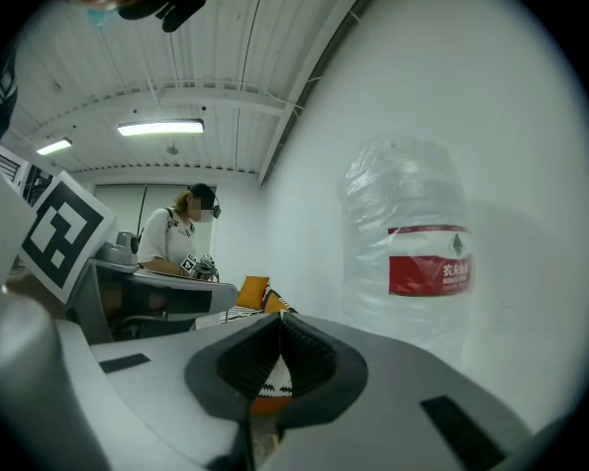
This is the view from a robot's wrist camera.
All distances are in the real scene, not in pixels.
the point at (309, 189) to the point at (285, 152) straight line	1.2 metres.
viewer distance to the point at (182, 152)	2.2 metres.
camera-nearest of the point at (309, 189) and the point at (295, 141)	The point at (309, 189).
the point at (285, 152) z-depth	2.0 metres.
